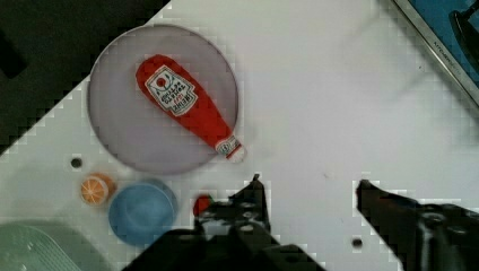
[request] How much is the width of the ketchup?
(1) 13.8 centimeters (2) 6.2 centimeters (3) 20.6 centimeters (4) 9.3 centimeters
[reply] (2) 6.2 centimeters
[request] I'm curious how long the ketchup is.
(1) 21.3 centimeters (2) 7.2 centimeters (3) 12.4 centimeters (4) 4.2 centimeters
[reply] (1) 21.3 centimeters
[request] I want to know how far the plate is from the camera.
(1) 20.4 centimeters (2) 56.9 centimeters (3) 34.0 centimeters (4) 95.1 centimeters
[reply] (2) 56.9 centimeters
